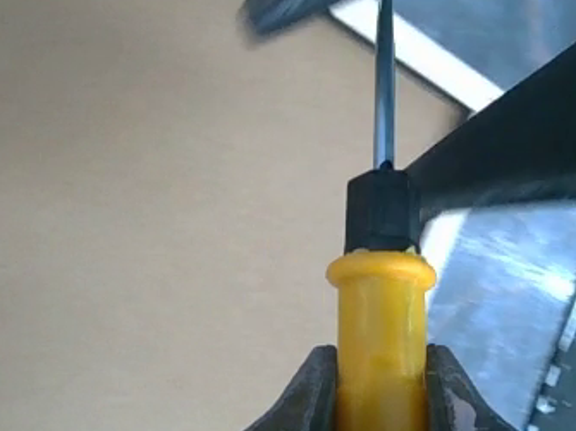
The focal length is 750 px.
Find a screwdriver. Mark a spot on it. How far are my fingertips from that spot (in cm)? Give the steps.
Where the fingertips would meet: pixel (382, 358), depth ≈ 14.9 cm
Screwdriver: pixel (382, 275), depth ≈ 12.6 cm
Forward = object depth - fingertip depth = 12.6 - 14.9 = -2.3 cm
Right of the fingertips ≈ 0.0 cm
Down from the fingertips ≈ -1.7 cm
Total distance = √(forward² + right² + down²) = √((-2.3)² + 0.0² + (-1.7)²) = 2.9 cm
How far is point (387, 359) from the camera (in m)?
0.122
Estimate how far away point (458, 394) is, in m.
0.112
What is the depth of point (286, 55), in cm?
28.8
